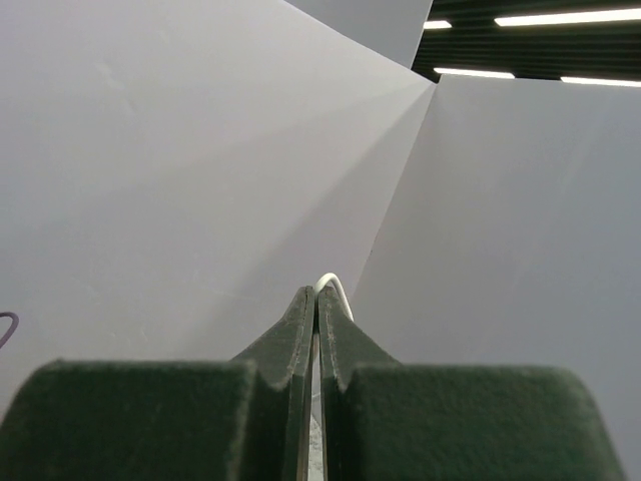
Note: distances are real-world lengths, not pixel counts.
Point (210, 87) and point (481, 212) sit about 0.58 m from each other.
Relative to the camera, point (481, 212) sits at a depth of 0.79 m.
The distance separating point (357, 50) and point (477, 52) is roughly 3.13 m.
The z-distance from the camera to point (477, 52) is 3.39 m.
